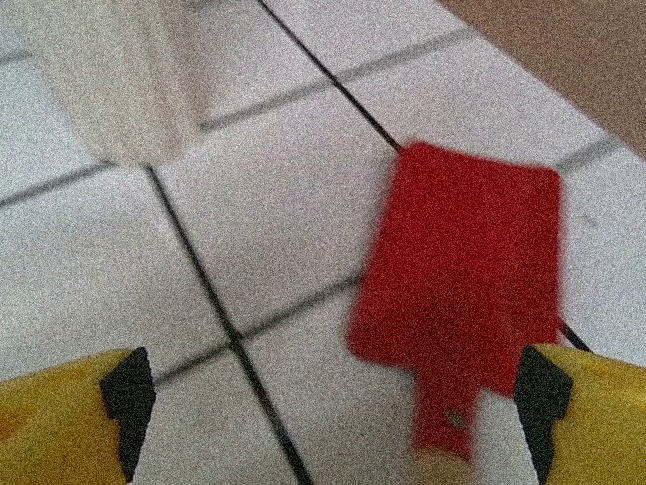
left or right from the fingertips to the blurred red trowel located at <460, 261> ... right
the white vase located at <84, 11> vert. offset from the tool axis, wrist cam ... up by 2.1 inches
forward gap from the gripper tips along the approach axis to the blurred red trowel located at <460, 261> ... 3.0 inches
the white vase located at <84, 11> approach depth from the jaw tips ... 3.8 inches
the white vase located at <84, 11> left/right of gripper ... left
